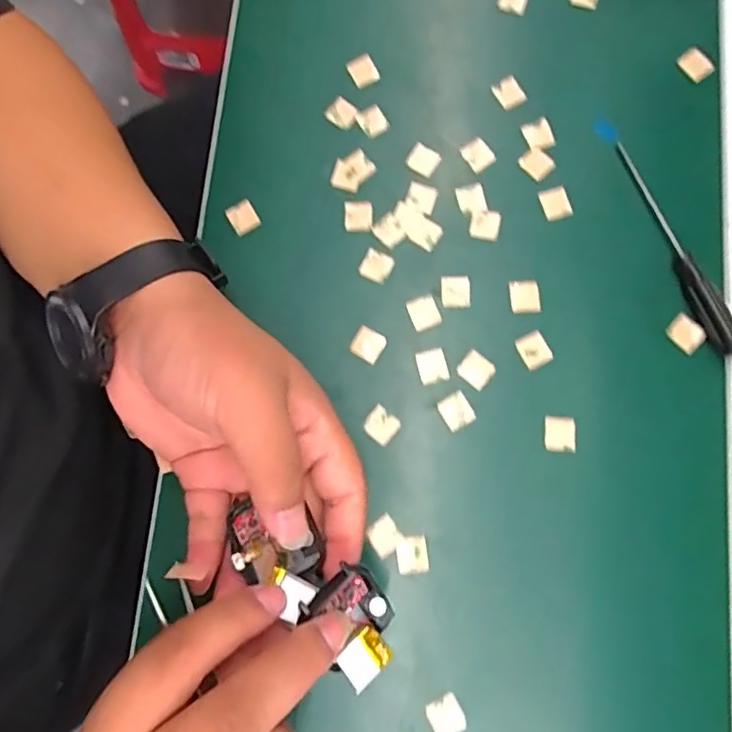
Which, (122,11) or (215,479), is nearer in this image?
(215,479)

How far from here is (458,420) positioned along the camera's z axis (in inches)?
12.32

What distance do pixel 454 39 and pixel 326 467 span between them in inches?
10.88

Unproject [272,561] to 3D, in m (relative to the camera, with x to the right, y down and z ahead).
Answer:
(-0.043, 0.089, 0.265)

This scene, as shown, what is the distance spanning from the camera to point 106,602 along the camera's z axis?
0.394 metres

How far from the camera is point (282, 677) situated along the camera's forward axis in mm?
206

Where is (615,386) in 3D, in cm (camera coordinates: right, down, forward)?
(13.6, 1.1, 31.5)

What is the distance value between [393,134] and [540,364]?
0.162m

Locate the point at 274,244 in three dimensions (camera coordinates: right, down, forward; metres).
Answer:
(-0.053, -0.071, 0.338)

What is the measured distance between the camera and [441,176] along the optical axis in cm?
34.3

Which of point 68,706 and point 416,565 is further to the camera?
point 68,706

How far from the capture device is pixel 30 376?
0.295 m

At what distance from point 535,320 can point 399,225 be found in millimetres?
94

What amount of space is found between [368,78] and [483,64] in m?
0.071

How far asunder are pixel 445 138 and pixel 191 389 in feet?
0.722

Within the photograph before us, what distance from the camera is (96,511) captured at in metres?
0.348

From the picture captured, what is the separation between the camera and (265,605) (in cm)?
22.8

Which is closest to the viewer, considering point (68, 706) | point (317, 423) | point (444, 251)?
point (317, 423)

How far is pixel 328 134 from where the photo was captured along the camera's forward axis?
35.3 cm

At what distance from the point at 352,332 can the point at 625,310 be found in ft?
0.499

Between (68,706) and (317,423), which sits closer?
(317,423)

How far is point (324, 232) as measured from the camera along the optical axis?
1.107ft

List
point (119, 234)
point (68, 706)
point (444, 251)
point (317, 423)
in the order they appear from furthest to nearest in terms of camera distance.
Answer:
point (68, 706) > point (444, 251) > point (119, 234) > point (317, 423)
